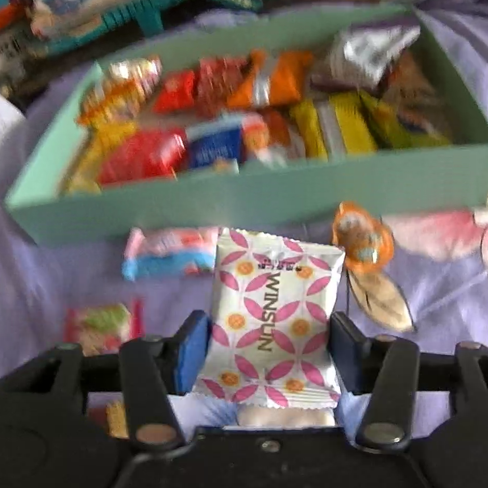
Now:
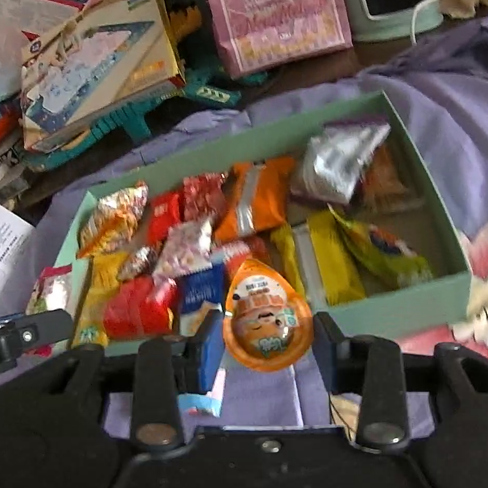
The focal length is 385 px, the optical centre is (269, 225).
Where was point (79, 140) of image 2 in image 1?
[90, 28]
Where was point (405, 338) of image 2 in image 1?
[424, 214]
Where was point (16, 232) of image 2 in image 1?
[5, 118]
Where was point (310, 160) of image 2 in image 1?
[339, 47]
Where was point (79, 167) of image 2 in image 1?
[83, 57]
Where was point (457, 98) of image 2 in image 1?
[478, 34]
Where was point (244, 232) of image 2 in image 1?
[261, 106]
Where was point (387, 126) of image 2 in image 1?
[417, 30]
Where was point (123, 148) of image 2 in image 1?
[135, 38]
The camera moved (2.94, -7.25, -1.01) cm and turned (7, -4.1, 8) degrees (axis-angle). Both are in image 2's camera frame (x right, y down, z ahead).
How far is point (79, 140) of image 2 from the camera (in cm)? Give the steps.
Same point in image 1: (90, 28)
Lens distortion: too large to triangulate
Depth ~ 59.6 cm
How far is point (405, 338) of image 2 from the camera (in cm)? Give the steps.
Same point in image 1: (424, 214)
Lens distortion: too large to triangulate
Depth ~ 25.0 cm
